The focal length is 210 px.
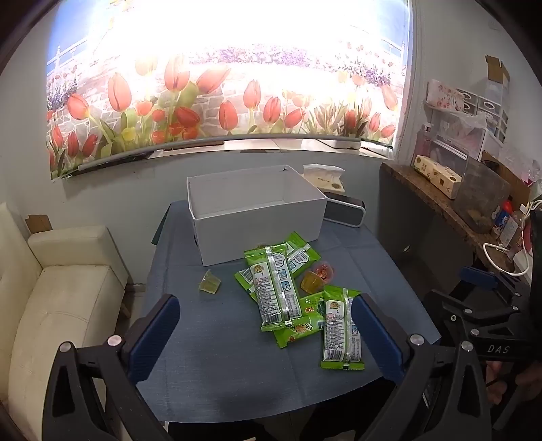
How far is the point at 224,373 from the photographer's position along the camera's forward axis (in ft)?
0.85

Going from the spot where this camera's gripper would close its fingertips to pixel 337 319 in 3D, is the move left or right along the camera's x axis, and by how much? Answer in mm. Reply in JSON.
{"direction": "right", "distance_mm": 115}

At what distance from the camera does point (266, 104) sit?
57.8 cm

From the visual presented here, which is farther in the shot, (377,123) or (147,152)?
(377,123)

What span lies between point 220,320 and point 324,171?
18.90 inches

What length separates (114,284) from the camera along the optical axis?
2.444 ft

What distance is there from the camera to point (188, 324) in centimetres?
31.8

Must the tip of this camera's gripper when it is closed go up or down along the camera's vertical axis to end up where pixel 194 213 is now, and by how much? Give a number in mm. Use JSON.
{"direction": "up", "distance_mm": 94}

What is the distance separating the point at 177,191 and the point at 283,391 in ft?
2.31

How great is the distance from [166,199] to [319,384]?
749 millimetres

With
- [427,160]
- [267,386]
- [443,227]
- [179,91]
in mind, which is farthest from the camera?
[443,227]

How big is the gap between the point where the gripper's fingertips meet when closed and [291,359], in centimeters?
22.4

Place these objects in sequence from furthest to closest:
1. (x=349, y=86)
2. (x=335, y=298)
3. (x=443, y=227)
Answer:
(x=443, y=227) > (x=349, y=86) > (x=335, y=298)

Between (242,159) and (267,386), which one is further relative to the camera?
(242,159)

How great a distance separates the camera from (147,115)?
490mm

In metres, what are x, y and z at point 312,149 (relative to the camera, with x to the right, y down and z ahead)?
(0.171, -0.323, 0.730)

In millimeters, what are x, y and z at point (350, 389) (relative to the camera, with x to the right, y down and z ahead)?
(129, 239, 238)

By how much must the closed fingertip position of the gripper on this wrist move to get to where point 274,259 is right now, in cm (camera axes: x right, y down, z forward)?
(1.3, 0.9, 23.3)

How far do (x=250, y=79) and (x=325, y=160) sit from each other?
0.41 m

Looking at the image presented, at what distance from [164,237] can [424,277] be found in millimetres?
1618

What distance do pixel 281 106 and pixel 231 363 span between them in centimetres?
70.4

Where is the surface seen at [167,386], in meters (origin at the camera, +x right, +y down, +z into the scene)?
(-0.151, 0.230, 0.225)

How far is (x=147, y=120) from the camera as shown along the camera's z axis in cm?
49.9

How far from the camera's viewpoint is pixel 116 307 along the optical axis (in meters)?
0.72

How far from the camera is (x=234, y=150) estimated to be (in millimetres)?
667

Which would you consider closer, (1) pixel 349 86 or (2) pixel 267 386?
(2) pixel 267 386

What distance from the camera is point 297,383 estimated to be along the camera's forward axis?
0.821 feet
